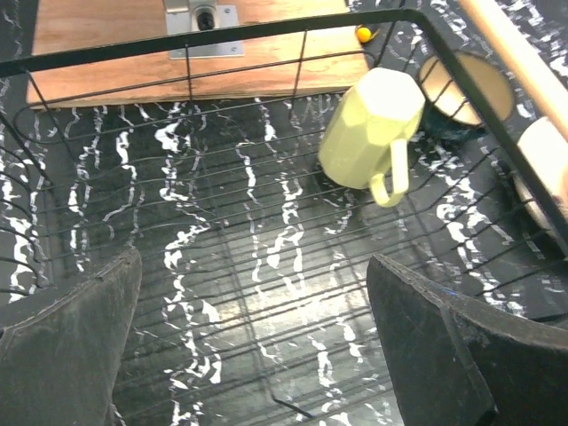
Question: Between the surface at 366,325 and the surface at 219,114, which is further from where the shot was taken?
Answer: the surface at 219,114

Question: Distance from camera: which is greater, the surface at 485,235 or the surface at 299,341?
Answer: the surface at 485,235

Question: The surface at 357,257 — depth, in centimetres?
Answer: approximately 42.8 cm

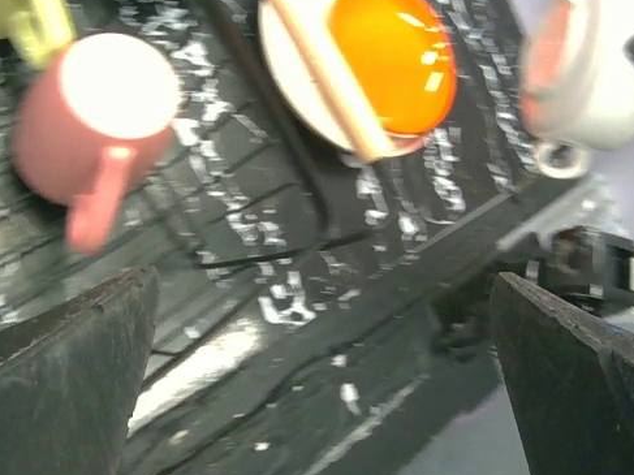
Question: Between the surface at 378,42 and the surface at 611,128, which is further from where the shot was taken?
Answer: the surface at 378,42

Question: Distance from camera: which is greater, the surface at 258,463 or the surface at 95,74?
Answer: the surface at 258,463

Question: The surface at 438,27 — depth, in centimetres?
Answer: approximately 54.0 cm

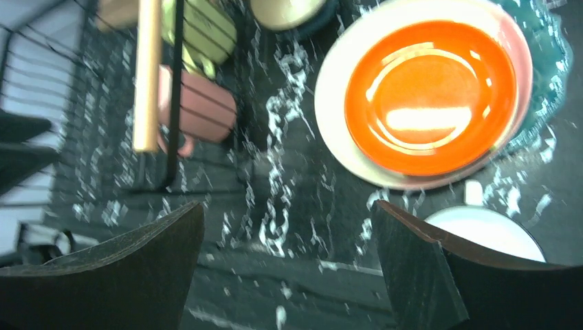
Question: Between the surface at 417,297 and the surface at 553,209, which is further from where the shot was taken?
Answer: the surface at 553,209

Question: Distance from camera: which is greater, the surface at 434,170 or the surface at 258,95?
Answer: the surface at 258,95

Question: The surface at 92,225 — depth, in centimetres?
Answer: approximately 57.9 cm

